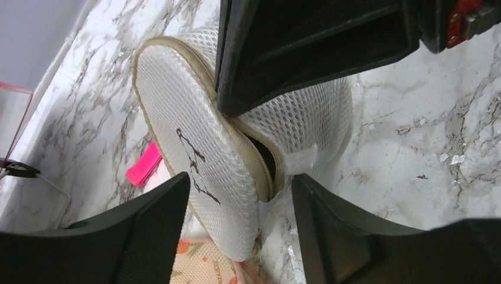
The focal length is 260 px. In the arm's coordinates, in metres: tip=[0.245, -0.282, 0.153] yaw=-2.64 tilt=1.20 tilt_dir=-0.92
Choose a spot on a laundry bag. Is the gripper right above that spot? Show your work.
Laundry bag: pixel (195, 136)
Spot straight below the gripper: (240, 177)
Offset right in the picture ≈ -0.019 m
Offset up in the picture ≈ 0.021 m
Picture right, in the arm's axes = (cos(yaw), sin(yaw)) = (cos(-2.64), sin(-2.64)) = (-0.877, -0.481)
Picture up, in the arm's axes = (-sin(yaw), cos(yaw)) = (0.481, -0.877)
Move = offset right × picture right + offset up × picture up = -0.019 × (-0.877, -0.481) + 0.021 × (0.481, -0.877) = (0.027, -0.009) m
Target = tip + move = (0.245, -0.282) + (0.027, -0.009) = (0.272, -0.291) m
Distance to move = √(0.027² + (-0.009)²) = 0.028 m
Lined up (within 0.02 m)? 0.028 ≥ 0.02, so no
